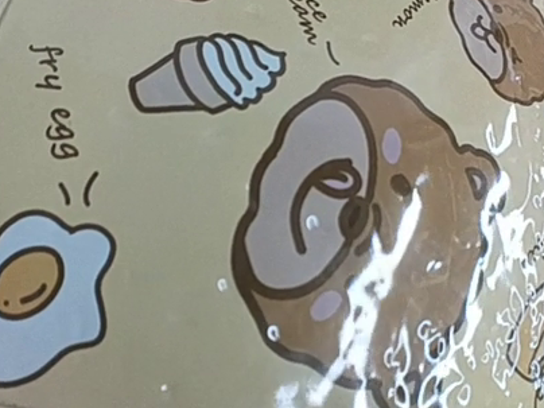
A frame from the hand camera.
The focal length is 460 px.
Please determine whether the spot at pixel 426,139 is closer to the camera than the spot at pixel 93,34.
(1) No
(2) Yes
1
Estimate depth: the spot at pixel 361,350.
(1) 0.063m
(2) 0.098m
2
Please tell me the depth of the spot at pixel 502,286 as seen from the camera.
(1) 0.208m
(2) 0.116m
2
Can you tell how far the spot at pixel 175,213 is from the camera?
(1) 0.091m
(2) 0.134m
1
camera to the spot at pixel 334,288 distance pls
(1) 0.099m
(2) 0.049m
1
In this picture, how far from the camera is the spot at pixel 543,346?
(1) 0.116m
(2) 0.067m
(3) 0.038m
1
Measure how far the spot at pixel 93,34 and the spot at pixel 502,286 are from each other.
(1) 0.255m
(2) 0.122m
2
